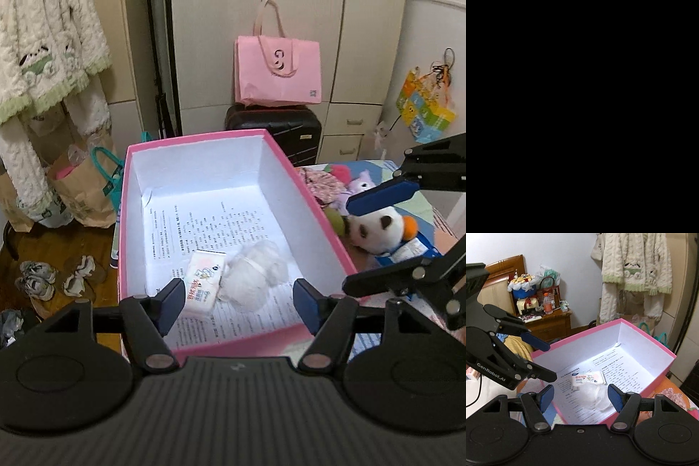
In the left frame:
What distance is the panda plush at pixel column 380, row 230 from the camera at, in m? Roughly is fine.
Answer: Roughly 0.32 m
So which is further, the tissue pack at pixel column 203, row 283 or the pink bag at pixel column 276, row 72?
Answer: The pink bag
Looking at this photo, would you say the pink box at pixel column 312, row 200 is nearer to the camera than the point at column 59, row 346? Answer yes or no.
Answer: No
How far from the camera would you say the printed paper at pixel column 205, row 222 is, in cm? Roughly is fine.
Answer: Roughly 40 cm
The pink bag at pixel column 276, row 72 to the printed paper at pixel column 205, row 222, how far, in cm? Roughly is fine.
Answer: Roughly 74 cm
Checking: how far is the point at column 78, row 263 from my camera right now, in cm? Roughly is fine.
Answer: Roughly 106 cm
